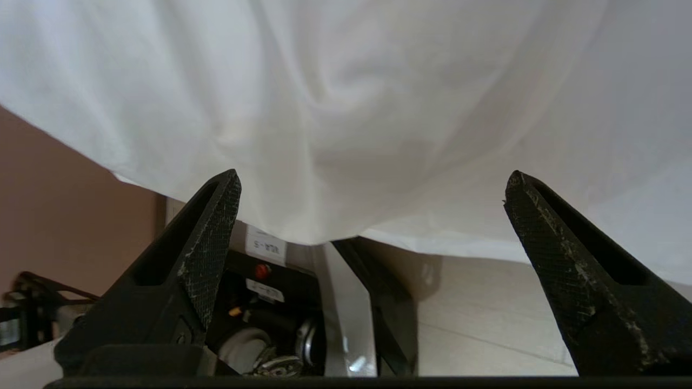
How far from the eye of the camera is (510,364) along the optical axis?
2.304ft

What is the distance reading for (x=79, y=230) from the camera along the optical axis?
3.432ft

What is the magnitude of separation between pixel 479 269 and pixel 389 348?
0.27 m

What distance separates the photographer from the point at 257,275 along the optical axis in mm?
713

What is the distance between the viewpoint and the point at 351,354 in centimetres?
60.1

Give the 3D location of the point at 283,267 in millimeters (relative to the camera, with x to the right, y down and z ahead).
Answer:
(-123, 140, 669)

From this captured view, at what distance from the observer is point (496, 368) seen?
28.26 inches

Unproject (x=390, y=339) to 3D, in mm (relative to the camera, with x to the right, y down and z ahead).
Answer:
(73, 249, 597)

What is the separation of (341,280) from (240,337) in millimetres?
184

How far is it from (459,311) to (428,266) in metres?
0.11

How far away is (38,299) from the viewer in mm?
590

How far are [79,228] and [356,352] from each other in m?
0.95

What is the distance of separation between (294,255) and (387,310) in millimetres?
199

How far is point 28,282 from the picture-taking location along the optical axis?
0.59m

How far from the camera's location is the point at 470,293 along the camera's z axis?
2.426 feet

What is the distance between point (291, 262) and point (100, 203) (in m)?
0.78

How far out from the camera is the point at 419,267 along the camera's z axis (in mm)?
791

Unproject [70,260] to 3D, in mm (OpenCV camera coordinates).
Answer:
(-835, 200, 1038)
